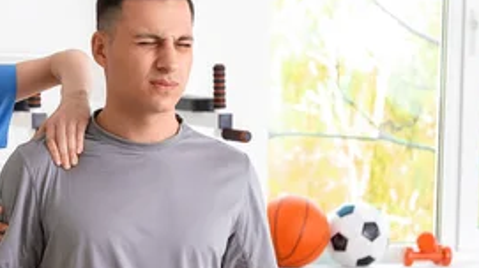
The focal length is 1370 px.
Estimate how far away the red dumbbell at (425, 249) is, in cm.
401.6
